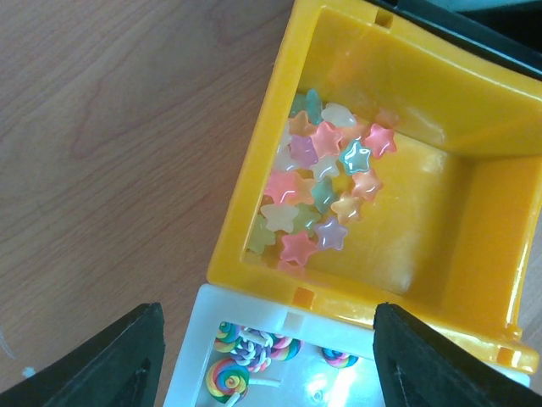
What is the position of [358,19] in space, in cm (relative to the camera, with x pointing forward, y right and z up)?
(12.8, 3.5, 7.3)

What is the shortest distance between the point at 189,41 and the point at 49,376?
183 mm

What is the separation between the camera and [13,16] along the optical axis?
6.83 inches

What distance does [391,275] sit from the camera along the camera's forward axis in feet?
0.70

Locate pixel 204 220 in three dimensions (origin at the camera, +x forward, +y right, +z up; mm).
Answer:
(191, -36, -9)

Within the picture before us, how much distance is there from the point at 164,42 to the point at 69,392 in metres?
0.18

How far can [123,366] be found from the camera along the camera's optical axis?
0.07m

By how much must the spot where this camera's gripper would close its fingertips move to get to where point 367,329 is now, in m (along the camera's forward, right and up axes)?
(0.032, 0.038, -0.014)

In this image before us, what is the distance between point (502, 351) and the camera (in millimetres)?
142

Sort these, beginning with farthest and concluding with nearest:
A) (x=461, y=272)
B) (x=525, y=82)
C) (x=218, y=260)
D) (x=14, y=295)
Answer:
1. (x=461, y=272)
2. (x=14, y=295)
3. (x=525, y=82)
4. (x=218, y=260)

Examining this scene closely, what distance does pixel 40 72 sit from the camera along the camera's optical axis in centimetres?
17.5

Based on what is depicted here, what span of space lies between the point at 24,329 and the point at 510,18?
31.6cm

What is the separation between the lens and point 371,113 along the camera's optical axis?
0.632ft

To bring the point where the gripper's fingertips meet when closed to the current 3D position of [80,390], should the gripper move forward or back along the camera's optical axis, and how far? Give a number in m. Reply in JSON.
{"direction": "back", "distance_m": 0.039}

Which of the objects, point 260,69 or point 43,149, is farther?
point 260,69

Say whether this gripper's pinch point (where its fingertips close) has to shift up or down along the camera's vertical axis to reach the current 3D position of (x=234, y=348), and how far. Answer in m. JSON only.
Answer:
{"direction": "down", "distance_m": 0.042}

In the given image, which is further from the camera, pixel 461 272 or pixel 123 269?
pixel 461 272

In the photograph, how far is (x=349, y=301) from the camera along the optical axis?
126 mm

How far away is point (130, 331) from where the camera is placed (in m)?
0.07

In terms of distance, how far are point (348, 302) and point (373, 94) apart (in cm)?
10.7

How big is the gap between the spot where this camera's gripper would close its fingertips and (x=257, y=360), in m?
0.10

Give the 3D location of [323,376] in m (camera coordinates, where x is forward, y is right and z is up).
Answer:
(0.200, 0.034, -0.104)

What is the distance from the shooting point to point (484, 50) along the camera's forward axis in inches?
5.48

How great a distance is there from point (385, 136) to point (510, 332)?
125mm

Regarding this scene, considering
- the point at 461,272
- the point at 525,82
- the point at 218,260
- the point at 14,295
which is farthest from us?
the point at 461,272

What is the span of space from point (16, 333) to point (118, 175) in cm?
9.6

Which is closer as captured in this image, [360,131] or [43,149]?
[43,149]
